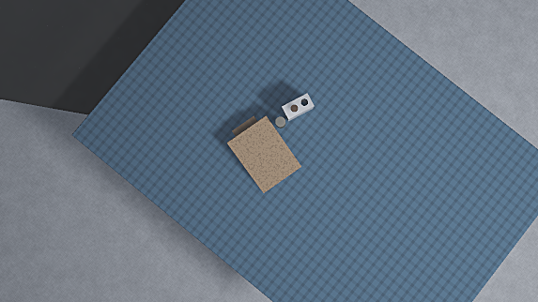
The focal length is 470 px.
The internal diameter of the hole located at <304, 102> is 1.7 cm.
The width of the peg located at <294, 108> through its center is 1.7 cm.
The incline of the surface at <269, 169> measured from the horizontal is 16°.
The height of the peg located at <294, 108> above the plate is 1.0 cm.
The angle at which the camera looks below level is 88°.
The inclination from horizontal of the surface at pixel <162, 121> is 0°.
